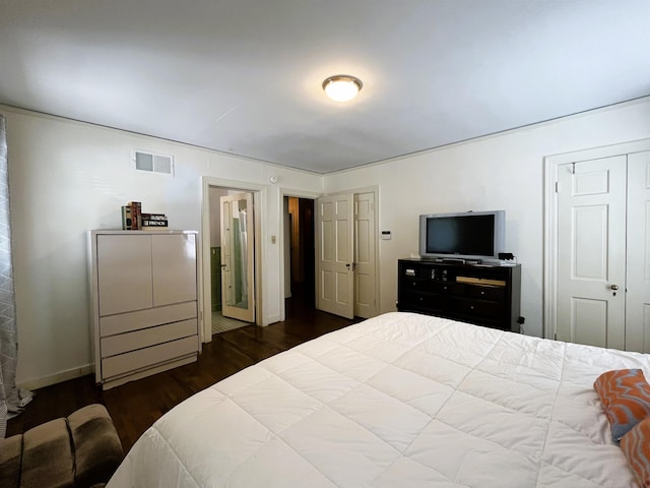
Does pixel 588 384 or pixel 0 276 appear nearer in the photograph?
pixel 588 384

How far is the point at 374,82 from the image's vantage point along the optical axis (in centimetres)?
207

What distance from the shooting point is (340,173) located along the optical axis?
4.73m

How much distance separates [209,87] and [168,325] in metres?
2.24

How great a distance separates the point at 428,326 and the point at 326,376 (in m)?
0.97

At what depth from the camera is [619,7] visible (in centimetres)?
141

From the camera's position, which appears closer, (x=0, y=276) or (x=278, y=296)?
(x=0, y=276)

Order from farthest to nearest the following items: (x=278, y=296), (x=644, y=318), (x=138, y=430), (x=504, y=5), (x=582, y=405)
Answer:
(x=278, y=296) → (x=644, y=318) → (x=138, y=430) → (x=504, y=5) → (x=582, y=405)

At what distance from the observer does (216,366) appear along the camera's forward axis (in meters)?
2.94

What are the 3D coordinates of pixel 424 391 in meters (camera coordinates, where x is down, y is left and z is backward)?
(0.60, -0.40, -1.15)

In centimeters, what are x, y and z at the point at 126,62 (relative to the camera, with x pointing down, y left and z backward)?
(-115, 126, -179)

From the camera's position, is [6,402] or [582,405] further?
[6,402]

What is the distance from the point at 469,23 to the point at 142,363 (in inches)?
141

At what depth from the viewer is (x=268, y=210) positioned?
4230mm

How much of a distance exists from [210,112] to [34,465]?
2.49 meters

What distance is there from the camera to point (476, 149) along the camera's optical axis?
3291 mm

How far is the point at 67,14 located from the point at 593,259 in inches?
165

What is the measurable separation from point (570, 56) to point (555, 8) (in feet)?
1.83

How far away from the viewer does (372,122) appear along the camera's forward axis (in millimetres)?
2777

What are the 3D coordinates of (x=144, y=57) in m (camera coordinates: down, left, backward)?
(-1.15, 1.11, -1.74)

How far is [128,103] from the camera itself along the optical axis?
2322mm

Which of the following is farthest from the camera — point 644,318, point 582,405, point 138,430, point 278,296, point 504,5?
point 278,296

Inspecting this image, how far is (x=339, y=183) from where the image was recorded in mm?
4766
